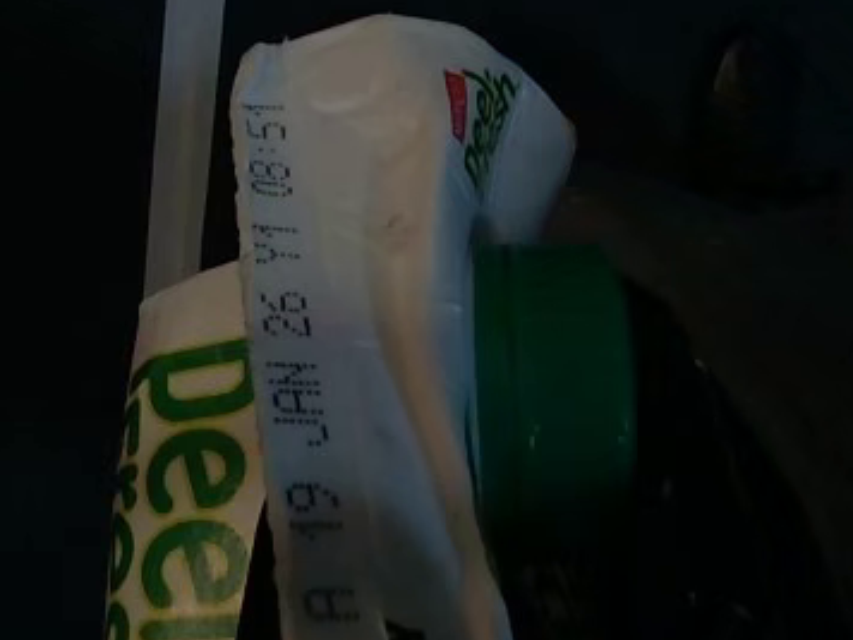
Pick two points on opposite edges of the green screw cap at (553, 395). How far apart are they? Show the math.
Real span: about 2.5 cm
Edge pixels: (553, 248), (553, 545)
Apparent span = 545 - 248 = 297 px
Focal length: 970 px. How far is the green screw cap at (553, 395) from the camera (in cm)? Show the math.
Distance = focal length * real span / apparent span = 970 * 2.5 / 297 = 8.2 cm
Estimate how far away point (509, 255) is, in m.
0.080
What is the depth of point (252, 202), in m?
0.076
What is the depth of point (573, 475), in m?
0.080
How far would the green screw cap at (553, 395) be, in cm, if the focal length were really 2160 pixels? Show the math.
Distance = focal length * real span / apparent span = 2160 * 2.5 / 297 = 18.2 cm
